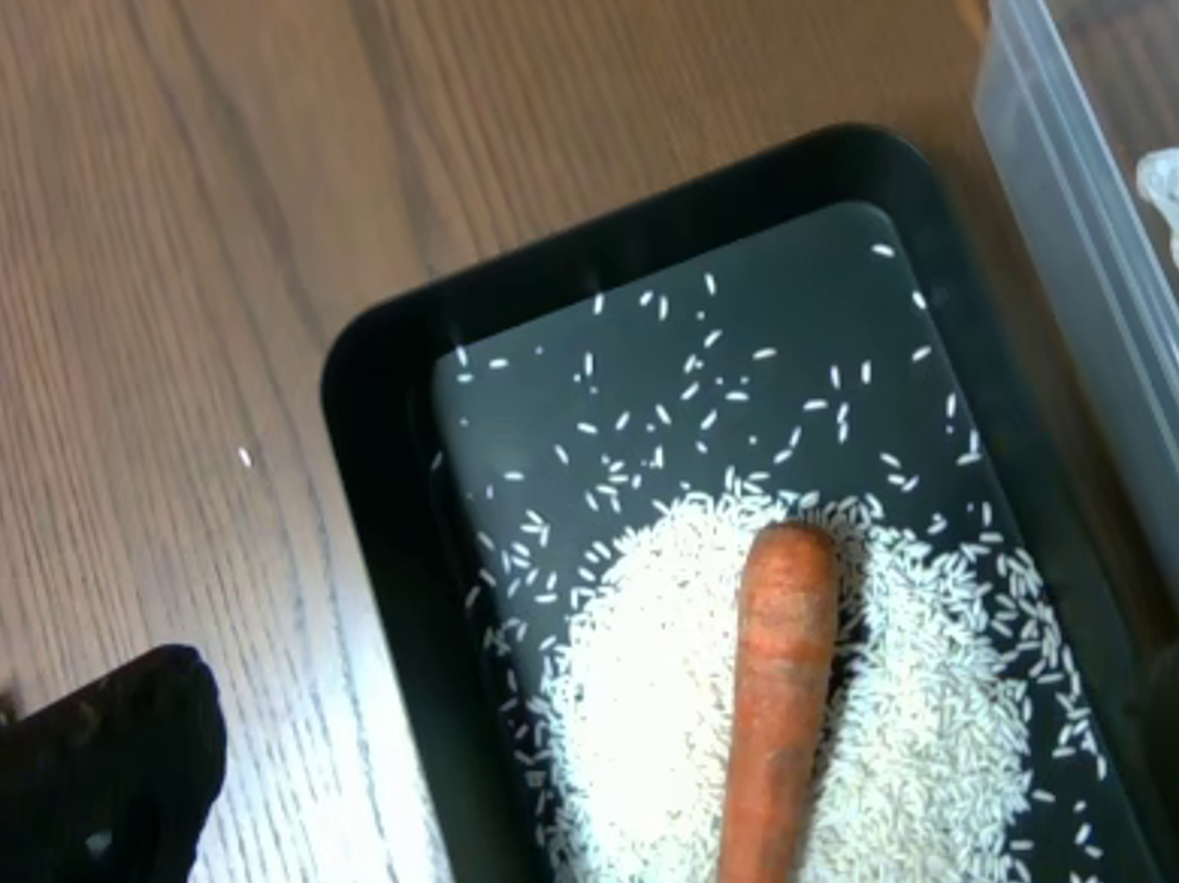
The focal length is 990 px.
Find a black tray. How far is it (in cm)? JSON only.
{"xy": [775, 225], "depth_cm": 31.0}
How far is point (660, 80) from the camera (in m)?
0.328
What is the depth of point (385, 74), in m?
0.344
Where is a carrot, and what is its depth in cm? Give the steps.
Pixel: (790, 591)
Opposite edges: (735, 705), (822, 712)
Apparent size = √((822 - 735)² + (712 - 705)²) = 87 px
True size ≈ 2.4 cm
Distance = focal length · true size / apparent size = 990 · 2.4 / 87 = 27.3 cm
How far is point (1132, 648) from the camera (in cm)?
26.6
